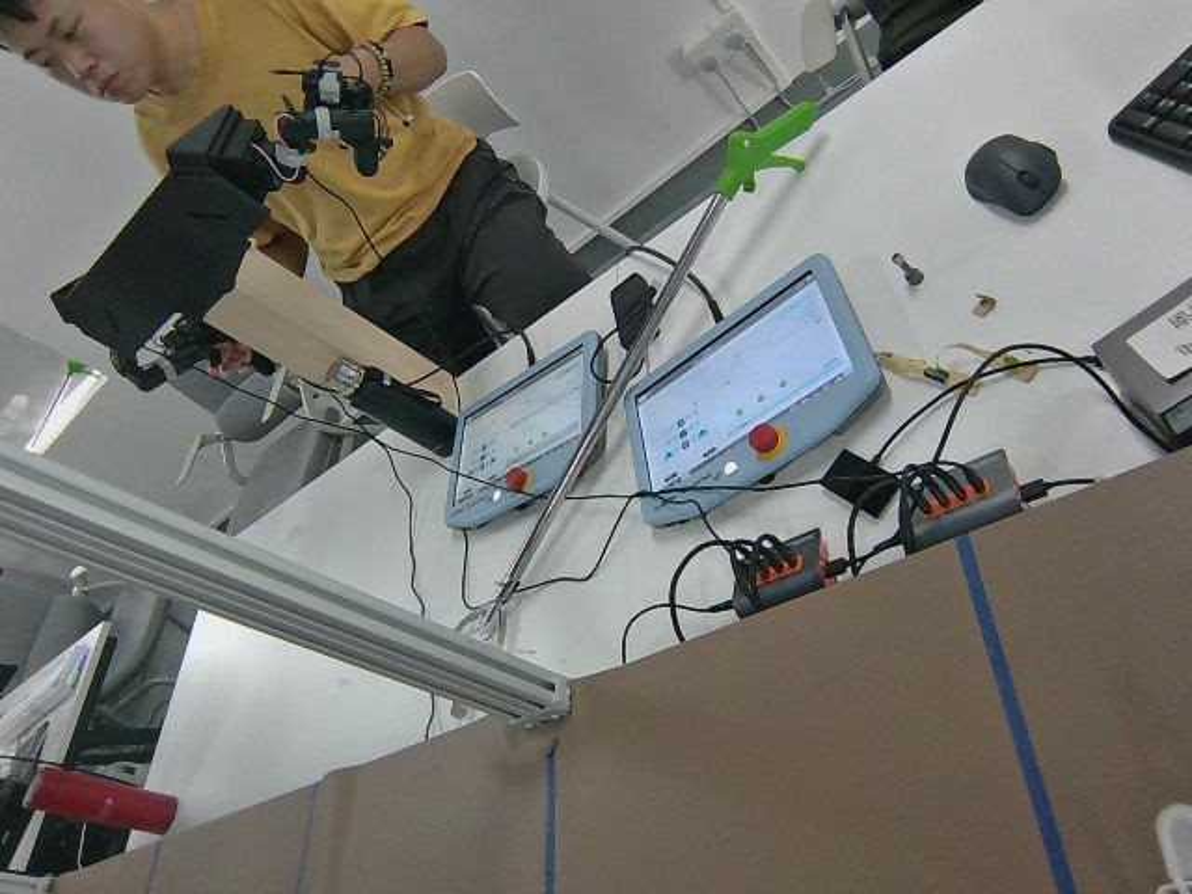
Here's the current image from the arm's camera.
Looking at the picture, what's the actual width of the monitor near (785, 371)? Roughly is fine. 0.29 m.
Distance of the monitor near (785, 371) from the lens? Roughly is fine. 0.90 m.
